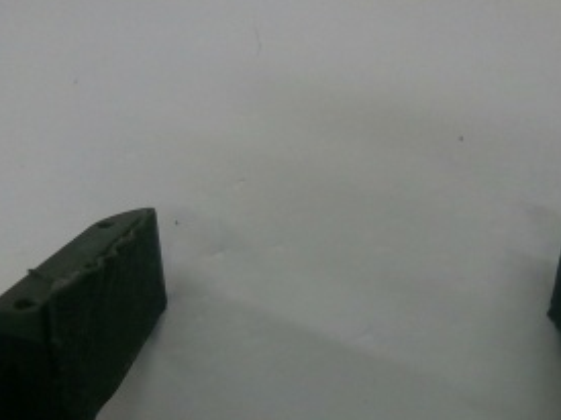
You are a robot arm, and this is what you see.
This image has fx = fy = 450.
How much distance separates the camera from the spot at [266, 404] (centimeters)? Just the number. 11.9
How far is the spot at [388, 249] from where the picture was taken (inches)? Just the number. 4.9
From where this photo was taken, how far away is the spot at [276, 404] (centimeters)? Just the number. 11.9
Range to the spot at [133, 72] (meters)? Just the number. 0.149
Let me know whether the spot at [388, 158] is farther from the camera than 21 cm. no
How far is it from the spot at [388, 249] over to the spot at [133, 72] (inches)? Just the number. 3.9
